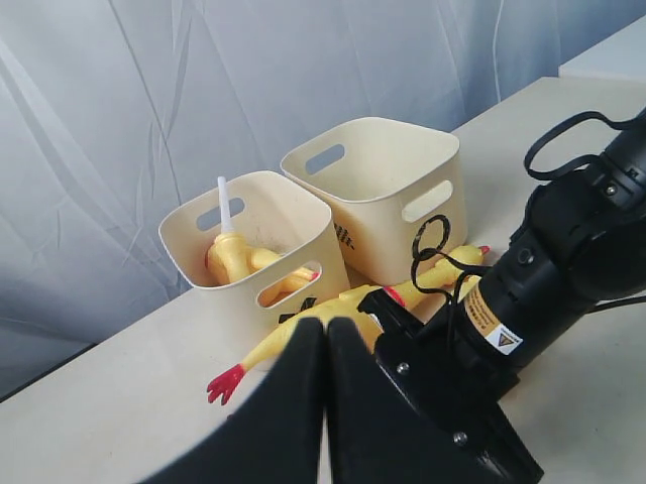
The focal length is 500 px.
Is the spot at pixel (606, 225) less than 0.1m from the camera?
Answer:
Nope
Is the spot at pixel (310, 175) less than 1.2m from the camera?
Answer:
Yep
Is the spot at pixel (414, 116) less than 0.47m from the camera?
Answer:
Nope
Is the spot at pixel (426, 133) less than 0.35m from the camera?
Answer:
Nope
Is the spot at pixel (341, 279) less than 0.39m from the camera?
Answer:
Nope
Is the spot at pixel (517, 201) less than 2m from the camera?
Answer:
Yep
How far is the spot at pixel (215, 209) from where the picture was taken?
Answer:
~0.752m
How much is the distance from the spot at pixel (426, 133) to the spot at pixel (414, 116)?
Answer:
~0.398m
